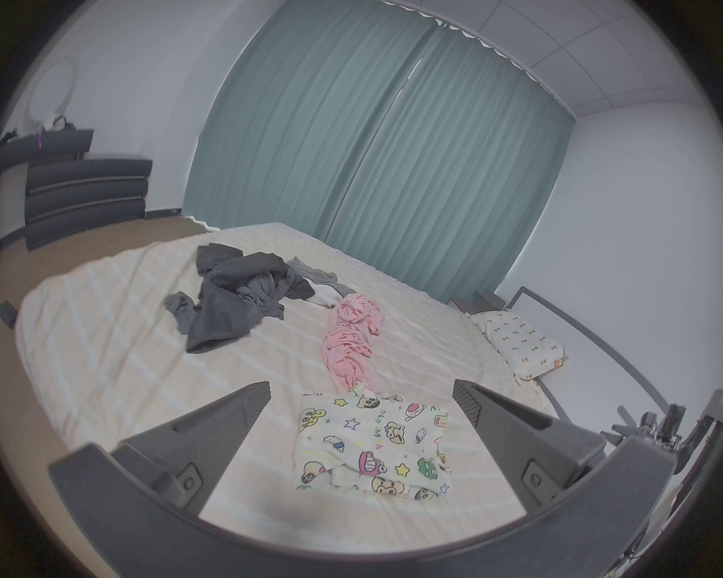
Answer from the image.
the surface at (318,278) distance from lens ... 64 cm.
z offset the surface at (275,212) from the surface at (540,302) ... 39 cm.
distance from camera to the surface at (209,145) ... 131 cm.
distance from the surface at (275,212) to the surface at (209,145) ... 105 cm.
further back: the surface at (362,427) or the surface at (474,321) ... The surface at (474,321).
the surface at (522,189) camera range ... 132 cm.
point-to-point distance the surface at (522,189)–the surface at (362,427) ... 213 cm.
